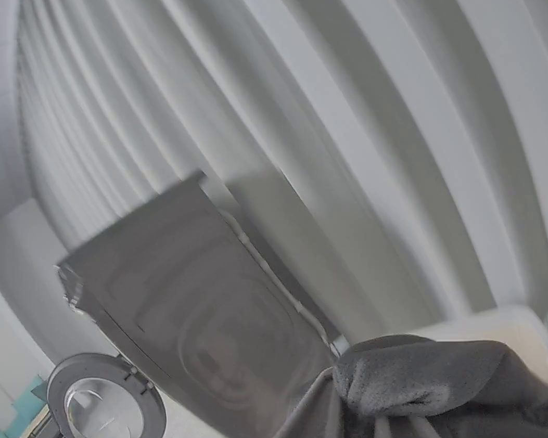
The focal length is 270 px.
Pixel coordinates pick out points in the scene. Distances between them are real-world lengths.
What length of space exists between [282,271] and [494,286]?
633 mm

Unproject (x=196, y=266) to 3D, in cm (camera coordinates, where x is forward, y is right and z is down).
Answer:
(64.5, -18.3, 10.9)

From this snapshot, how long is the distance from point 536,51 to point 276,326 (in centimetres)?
83.9

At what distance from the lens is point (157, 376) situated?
50.7 centimetres

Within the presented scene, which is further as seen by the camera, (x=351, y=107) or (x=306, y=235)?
(x=306, y=235)

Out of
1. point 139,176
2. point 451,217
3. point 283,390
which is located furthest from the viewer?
point 139,176

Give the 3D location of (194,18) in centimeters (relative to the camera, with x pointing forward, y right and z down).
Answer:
(61.3, -23.0, -50.3)

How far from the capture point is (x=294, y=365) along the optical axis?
0.697 m

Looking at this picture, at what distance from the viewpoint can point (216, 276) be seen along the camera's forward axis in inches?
26.22

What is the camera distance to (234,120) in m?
0.800

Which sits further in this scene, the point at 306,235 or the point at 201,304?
the point at 306,235

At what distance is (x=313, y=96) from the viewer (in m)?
0.626

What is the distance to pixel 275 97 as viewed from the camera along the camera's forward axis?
0.655m

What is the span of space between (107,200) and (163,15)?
1.060m

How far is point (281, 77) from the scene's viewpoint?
64.9cm

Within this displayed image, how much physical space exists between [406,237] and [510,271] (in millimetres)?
276

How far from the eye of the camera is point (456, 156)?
451 mm

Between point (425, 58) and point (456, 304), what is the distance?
60.8 centimetres

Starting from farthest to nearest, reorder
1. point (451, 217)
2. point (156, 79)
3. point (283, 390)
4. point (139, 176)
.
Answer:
point (139, 176) → point (156, 79) → point (283, 390) → point (451, 217)

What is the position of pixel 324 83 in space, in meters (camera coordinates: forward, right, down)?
(0.533, 0.095, -0.287)

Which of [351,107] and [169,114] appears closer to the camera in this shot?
[351,107]

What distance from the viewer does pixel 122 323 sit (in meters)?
0.509

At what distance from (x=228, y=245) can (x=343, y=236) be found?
0.997 ft
